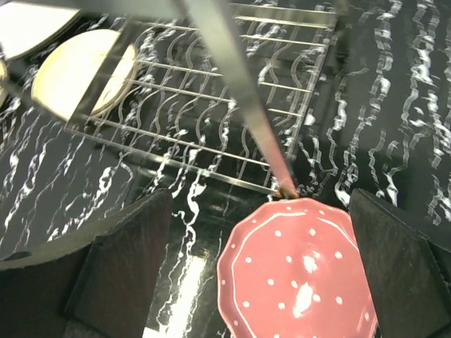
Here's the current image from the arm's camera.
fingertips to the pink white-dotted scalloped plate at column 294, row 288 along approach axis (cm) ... 4.3
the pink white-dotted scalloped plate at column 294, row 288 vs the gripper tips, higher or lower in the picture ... lower
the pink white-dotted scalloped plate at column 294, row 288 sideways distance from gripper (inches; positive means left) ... -1.5
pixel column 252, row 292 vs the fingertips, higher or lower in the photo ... lower
